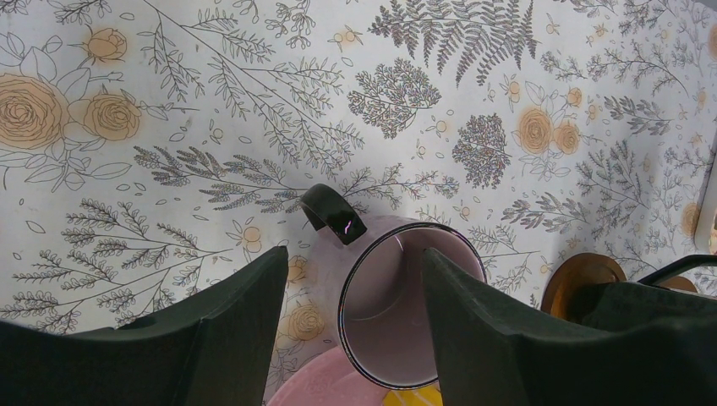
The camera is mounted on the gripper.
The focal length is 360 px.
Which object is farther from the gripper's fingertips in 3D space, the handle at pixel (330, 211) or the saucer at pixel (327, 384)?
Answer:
saucer
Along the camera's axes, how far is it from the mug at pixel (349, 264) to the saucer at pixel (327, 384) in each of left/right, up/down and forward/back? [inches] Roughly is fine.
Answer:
1 left / 4 down / 3 forward
